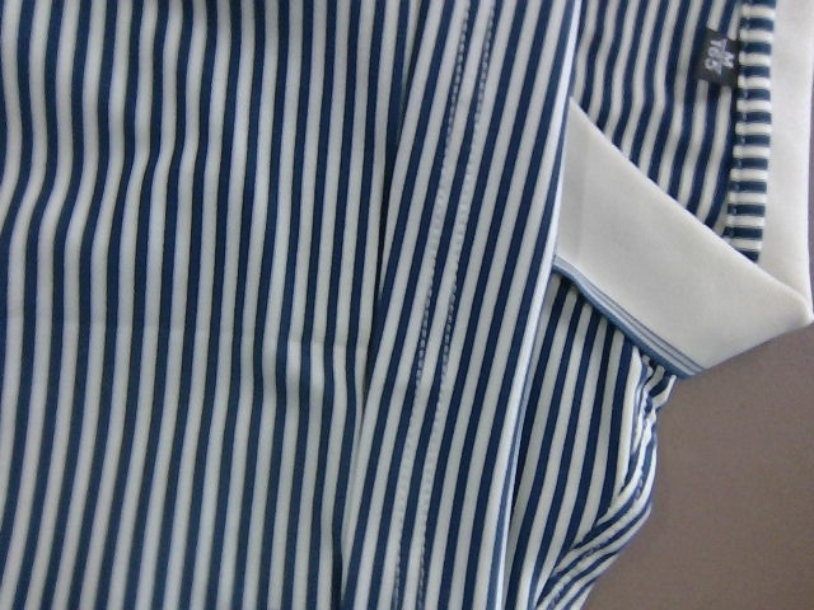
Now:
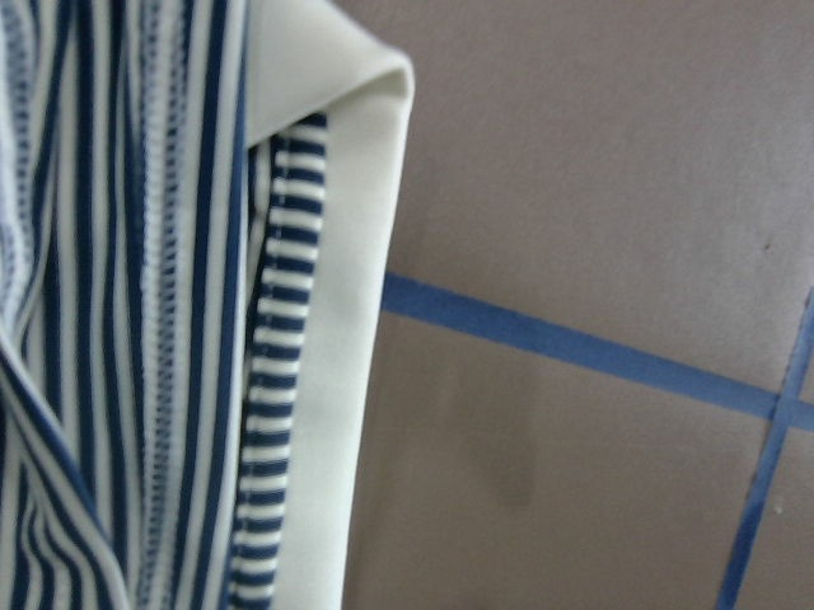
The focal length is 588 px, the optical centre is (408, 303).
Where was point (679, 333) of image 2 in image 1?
out of view
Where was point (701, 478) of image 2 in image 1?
out of view
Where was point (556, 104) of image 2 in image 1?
out of view
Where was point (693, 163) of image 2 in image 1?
out of view
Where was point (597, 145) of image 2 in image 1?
out of view
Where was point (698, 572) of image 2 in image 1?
out of view
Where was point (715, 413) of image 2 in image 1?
out of view
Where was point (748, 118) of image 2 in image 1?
out of view
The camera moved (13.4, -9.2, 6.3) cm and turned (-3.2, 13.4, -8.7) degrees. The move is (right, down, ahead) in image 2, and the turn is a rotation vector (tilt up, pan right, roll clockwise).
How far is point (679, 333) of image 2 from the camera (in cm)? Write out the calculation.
Match in image 1: out of view, so can't triangulate
Depth ≈ 19.4 cm
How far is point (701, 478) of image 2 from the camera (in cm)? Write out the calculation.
Match in image 1: out of view, so can't triangulate
Depth ≈ 20.5 cm
